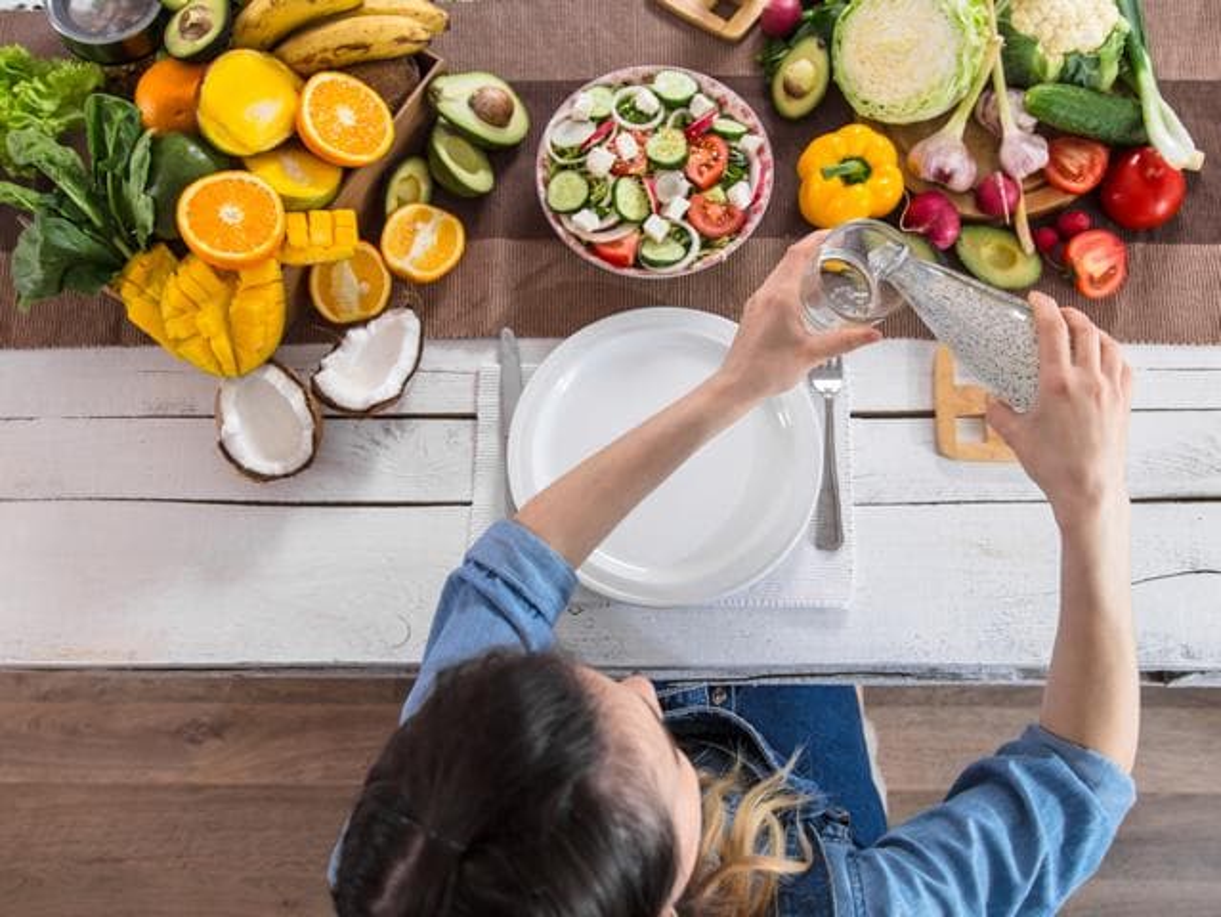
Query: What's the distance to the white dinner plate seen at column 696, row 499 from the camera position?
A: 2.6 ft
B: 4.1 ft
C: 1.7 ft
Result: B
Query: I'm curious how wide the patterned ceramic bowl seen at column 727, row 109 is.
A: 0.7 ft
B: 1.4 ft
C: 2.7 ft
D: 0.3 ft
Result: A
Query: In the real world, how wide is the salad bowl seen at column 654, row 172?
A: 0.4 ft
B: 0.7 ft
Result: B
